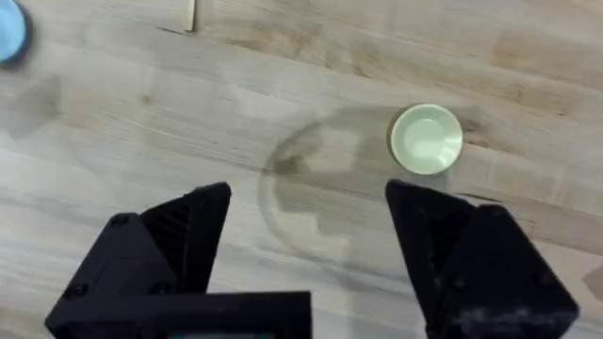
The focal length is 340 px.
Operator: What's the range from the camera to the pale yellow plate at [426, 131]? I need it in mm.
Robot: roughly 390 mm
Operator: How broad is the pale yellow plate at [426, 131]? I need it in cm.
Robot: roughly 8.1 cm
